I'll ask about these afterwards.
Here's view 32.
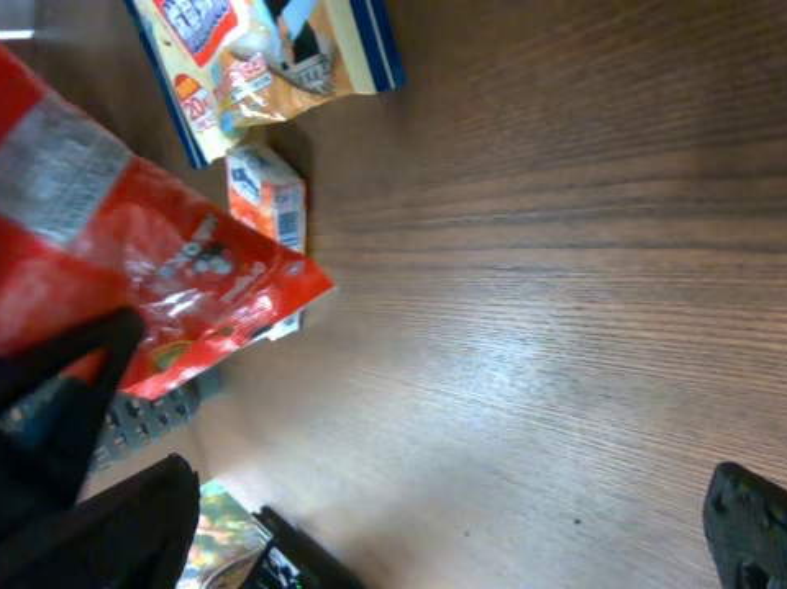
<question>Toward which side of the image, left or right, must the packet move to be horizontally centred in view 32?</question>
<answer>right</answer>
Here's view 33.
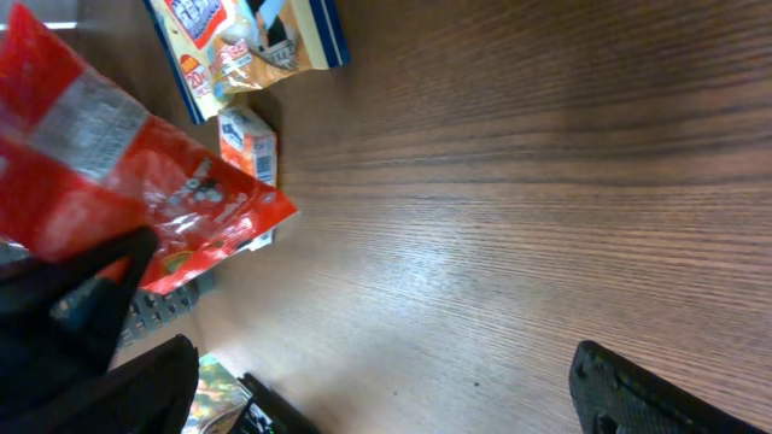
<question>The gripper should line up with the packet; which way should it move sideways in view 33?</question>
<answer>left</answer>
